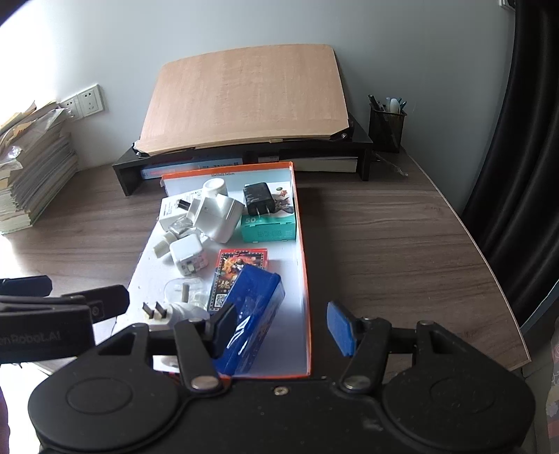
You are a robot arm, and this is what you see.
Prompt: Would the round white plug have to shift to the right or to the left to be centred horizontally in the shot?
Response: Right.

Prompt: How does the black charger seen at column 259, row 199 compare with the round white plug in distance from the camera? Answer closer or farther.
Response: Farther.

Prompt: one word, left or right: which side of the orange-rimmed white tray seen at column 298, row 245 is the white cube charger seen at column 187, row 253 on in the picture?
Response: Left.

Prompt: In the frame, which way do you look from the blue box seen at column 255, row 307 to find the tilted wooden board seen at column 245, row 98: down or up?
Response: Up.

